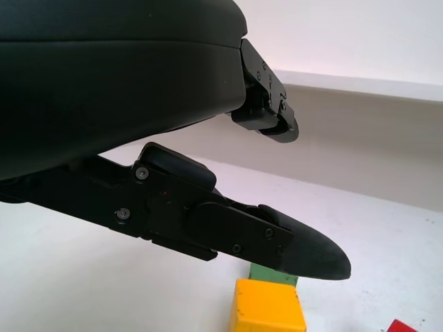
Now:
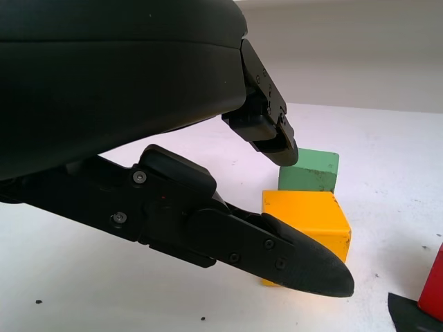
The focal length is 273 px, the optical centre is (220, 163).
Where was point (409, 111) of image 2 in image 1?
[369, 197]
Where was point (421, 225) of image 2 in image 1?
[369, 319]
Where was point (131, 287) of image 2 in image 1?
out of view
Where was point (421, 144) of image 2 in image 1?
[376, 233]
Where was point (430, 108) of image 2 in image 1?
[386, 198]
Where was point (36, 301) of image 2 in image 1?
out of view
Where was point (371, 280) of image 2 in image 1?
out of view
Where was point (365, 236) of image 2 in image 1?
[321, 326]
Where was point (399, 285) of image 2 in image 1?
out of view
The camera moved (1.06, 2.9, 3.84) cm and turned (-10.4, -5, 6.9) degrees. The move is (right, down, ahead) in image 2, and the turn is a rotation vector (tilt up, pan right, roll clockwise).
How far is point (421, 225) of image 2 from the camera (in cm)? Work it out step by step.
Match in image 1: (369, 319)
Lens distortion: small
Corrected for the turn = (369, 319) rotated by (10.4, 5, -6.9) degrees = (403, 246)
Parallax in y = 246 - 225 = 21 px
Pixels from centre = 246 - 163 = 83 px
Depth = (focal length × move down - pixels from centre × move ahead) / parallax = (273 × 2.9 - 83 × 3.84) / 21 = (791.7 - 318.72) / 21 = 472.98 / 21 = 22.5 cm
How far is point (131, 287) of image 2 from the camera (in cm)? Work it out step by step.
Match in image 1: out of view, so can't triangulate
Depth by eye ≈ 17.3 cm
